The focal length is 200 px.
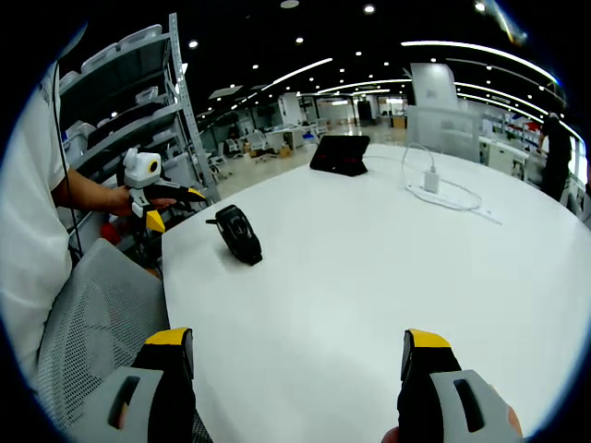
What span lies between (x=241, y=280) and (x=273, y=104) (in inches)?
248.66

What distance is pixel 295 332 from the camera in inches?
7.80

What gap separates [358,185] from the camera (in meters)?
0.50

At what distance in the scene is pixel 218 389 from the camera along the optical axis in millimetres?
144

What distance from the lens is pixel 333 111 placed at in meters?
5.02

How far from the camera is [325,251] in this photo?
0.30 metres

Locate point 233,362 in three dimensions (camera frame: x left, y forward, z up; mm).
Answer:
(72, 173, -140)

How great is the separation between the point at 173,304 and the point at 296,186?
17.32 inches

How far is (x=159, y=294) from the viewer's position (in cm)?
29.3

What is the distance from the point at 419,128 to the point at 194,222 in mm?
1186

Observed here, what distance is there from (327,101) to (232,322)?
637.0 centimetres

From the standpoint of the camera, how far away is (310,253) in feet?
1.00

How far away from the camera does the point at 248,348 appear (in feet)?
0.61

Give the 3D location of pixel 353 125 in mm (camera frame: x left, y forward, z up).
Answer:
(-1645, 5066, 3309)

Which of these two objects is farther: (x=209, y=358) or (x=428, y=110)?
(x=428, y=110)

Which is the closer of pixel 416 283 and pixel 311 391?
pixel 311 391

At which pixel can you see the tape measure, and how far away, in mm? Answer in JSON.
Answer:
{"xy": [238, 235], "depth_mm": 295}
